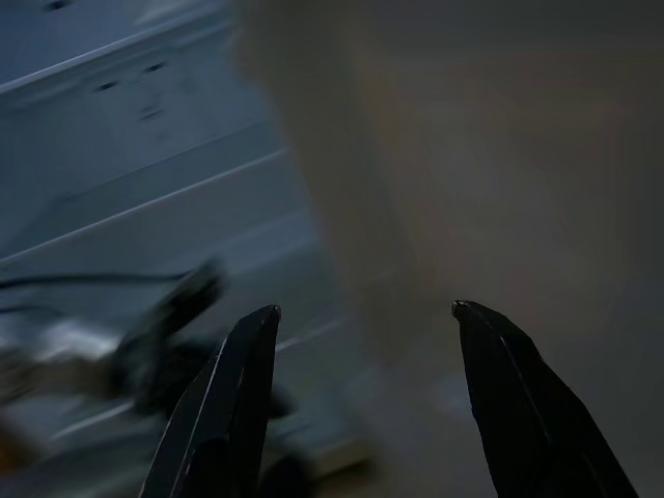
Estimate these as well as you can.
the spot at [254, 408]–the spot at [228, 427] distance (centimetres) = 1.4
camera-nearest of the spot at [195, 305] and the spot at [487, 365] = spot at [487, 365]
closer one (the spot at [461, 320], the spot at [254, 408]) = spot at [254, 408]
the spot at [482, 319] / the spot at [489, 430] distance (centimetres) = 2.3
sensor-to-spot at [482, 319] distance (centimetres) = 9.5
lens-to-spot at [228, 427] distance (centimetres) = 6.6
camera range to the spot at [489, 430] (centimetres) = 8.8
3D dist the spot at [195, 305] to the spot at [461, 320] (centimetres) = 22.1
